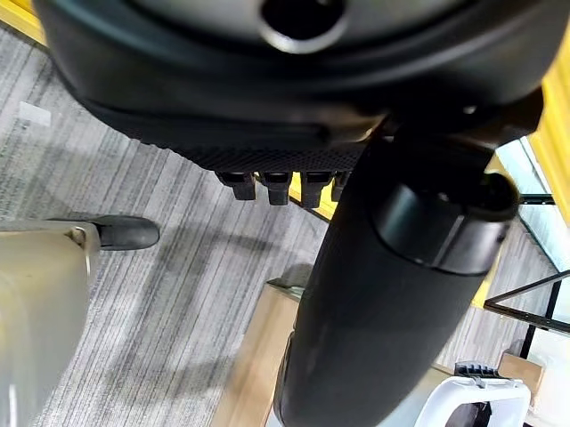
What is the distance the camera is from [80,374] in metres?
0.52

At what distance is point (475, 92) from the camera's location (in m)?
0.05

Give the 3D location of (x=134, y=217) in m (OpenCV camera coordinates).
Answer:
(-0.323, -0.011, 0.534)

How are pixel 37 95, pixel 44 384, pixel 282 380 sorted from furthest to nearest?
pixel 37 95, pixel 44 384, pixel 282 380

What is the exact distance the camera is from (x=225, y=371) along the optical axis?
69.0 centimetres

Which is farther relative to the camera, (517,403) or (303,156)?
(517,403)

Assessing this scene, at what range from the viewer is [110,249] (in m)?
0.51

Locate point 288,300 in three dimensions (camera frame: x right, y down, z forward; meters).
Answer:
(-0.025, 0.179, 0.630)

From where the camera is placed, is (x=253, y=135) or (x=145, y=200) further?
(x=145, y=200)

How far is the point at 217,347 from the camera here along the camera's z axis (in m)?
0.67

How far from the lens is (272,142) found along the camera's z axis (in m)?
0.07

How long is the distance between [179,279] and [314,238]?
0.37 metres

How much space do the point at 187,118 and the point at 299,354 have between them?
0.285 ft

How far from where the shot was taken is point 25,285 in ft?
0.49

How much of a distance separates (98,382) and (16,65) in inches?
23.04

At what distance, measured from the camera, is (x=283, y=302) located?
2.099 ft

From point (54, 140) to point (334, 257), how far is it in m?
0.59

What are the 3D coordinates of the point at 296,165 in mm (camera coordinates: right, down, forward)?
(-1, -20, 94)

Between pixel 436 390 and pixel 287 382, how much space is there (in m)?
0.33

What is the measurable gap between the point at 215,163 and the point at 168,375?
690 mm

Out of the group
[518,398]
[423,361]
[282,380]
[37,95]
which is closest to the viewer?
[423,361]

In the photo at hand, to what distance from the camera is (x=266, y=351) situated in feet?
2.03

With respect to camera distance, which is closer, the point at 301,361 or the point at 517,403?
the point at 301,361
